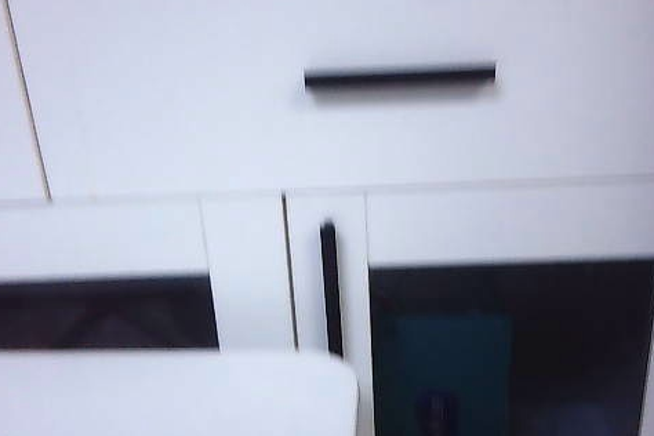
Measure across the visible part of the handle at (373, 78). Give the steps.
True size ≈ 14.7 cm
Opposite edges: (305, 82), (494, 73)
Apparent size = √((494 − 305)² + (82 − 73)²) = 189 px
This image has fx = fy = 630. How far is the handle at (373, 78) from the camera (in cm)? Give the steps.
Depth = focal length × true size ÷ apparent size = 630 × 14.7 ÷ 189 = 49.0 cm
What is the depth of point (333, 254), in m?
0.546
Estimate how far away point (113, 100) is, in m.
0.513
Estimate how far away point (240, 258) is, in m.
0.563
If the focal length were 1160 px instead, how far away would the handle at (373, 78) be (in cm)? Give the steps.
Depth = focal length × true size ÷ apparent size = 1160 × 14.7 ÷ 189 = 90.2 cm
